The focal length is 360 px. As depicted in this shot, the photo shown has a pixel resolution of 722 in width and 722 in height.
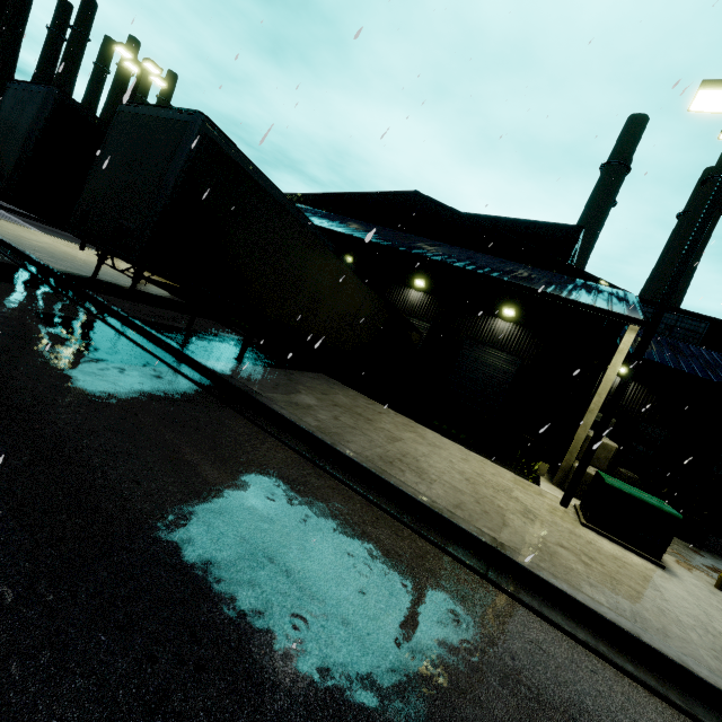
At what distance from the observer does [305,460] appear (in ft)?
19.0

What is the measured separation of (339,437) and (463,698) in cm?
430

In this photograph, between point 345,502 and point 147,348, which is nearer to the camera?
point 345,502

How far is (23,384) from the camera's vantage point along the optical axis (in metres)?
4.59

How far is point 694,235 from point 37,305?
47.4 feet

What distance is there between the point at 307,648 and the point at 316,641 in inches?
4.1

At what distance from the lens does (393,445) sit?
7.69 m

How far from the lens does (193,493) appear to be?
3.87m

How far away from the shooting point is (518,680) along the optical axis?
3.19 m

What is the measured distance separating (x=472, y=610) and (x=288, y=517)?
2.23m

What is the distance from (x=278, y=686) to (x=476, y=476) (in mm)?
6421

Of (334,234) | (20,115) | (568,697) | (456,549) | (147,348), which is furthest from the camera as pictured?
(334,234)

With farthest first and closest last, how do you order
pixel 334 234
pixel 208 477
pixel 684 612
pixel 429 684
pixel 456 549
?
pixel 334 234 > pixel 684 612 > pixel 456 549 > pixel 208 477 > pixel 429 684

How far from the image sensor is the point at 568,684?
3.40m

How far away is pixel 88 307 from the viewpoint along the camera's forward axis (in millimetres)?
9234

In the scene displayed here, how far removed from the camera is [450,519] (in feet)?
17.0

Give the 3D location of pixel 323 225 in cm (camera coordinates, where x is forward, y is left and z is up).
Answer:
(1673, 175, 630)

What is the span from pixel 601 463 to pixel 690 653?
8152 millimetres

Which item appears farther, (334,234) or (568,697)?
(334,234)

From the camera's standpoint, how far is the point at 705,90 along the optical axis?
25.7 feet

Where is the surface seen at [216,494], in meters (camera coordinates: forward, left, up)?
(4.01, 1.61, -1.48)

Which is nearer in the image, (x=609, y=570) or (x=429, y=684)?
(x=429, y=684)

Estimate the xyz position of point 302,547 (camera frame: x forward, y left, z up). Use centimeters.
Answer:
(374, 60, -194)
